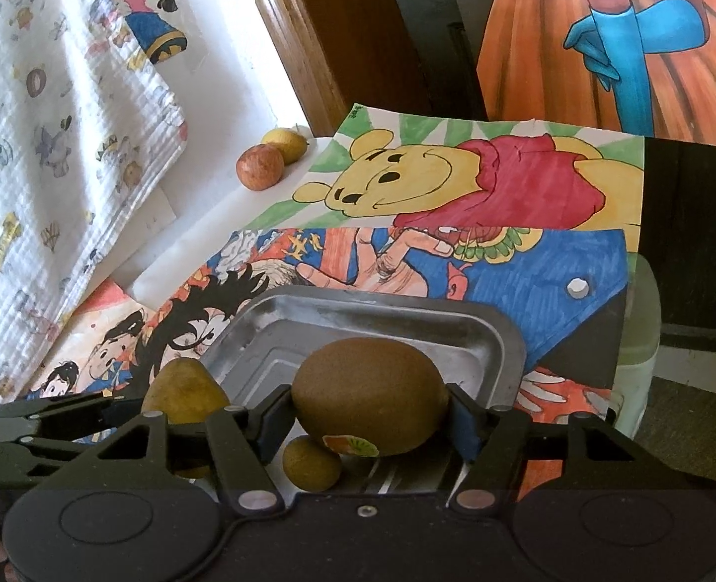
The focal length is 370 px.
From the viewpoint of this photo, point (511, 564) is 38 mm away.
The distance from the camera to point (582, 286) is 157 mm.
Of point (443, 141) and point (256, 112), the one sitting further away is point (256, 112).
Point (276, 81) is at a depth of 489 mm.
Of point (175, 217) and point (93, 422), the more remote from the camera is point (175, 217).
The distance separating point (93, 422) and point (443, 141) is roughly 418 mm.
